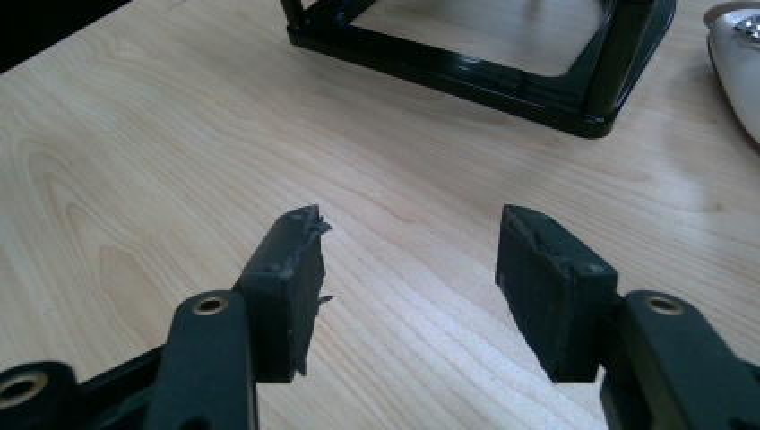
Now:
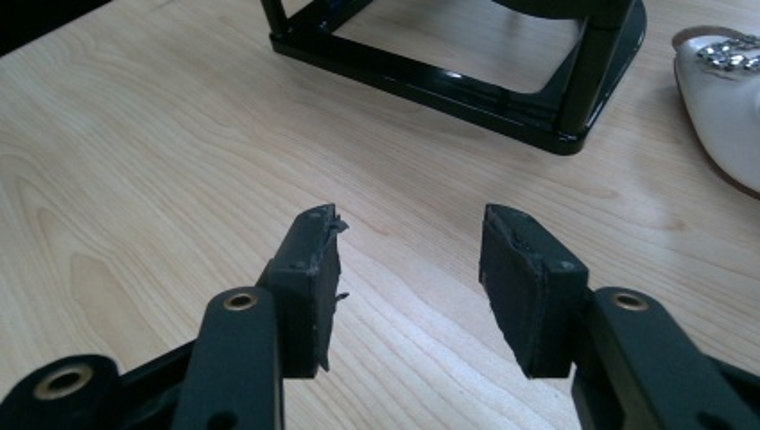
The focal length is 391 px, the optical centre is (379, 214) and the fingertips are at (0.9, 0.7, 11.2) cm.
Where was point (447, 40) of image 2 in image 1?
[466, 26]
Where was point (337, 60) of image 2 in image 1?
[355, 49]
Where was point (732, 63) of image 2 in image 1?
out of view
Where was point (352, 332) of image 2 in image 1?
[378, 319]
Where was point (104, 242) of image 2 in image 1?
[131, 235]
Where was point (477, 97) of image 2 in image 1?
[499, 82]
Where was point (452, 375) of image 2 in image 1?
[482, 362]
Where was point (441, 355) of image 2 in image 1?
[471, 342]
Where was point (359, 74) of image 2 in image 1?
[377, 63]
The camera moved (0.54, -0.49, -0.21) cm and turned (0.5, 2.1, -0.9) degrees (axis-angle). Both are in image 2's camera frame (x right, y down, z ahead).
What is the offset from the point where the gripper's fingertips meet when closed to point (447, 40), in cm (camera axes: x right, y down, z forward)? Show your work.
In image 1: (466, 26)
Lens distortion: small
Corrected for the turn = (466, 26) rotated by (-0.5, -2.1, 0.9) degrees = (454, 33)
Shift in x = 454 - 447 = 7 px, too small to triangulate
Estimated depth ≈ 31.7 cm
Right of the camera = (x - centre x) * depth / focal length = (447 - 379) * 31.7 / 391 = 5.5 cm
Down from the camera = (y - centre y) * depth / focal length = (40 - 214) * 31.7 / 391 = -14.1 cm
Offset = (right, down, depth) - fingertips = (5.5, -14.1, 31.7) - (0.9, 0.7, 11.2) = (4.6, -14.8, 20.5) cm
If I closed now, would that point be between the fingertips? no
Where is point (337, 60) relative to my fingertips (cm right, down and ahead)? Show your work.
In image 1: (355, 49)
Lens distortion: small
Corrected for the turn = (355, 49) rotated by (-0.5, -2.1, 0.9) degrees = (343, 52)
Shift in y = 52 - 60 = -8 px, too small to triangulate
Estimated depth ≈ 30.3 cm
Right of the camera = (x - centre x) * depth / focal length = (337 - 379) * 30.3 / 391 = -3.3 cm
Down from the camera = (y - centre y) * depth / focal length = (60 - 214) * 30.3 / 391 = -11.9 cm
Offset = (right, down, depth) - fingertips = (-3.3, -11.9, 30.3) - (0.9, 0.7, 11.2) = (-4.2, -12.6, 19.1) cm
If I closed now, would that point be between the fingertips? no
